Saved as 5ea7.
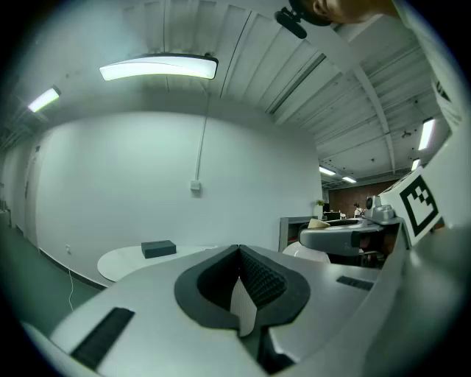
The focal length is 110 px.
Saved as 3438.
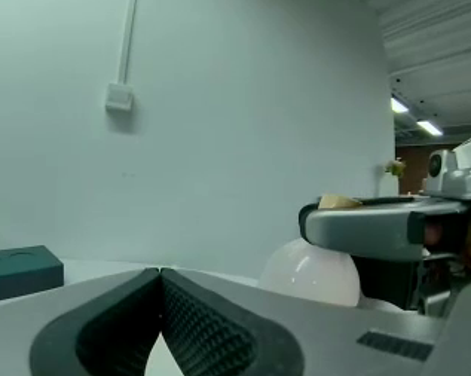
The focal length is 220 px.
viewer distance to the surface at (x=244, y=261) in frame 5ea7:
93 mm.
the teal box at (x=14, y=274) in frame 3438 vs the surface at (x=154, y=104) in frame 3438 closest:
The teal box at (x=14, y=274) in frame 3438.
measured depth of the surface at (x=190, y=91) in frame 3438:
799 mm.
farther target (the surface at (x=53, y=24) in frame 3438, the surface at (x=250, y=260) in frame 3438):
The surface at (x=250, y=260) in frame 3438.
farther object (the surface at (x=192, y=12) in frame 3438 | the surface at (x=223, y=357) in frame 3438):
The surface at (x=192, y=12) in frame 3438.
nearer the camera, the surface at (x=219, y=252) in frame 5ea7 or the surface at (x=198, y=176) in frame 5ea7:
The surface at (x=219, y=252) in frame 5ea7.
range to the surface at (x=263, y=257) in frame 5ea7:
83 mm.
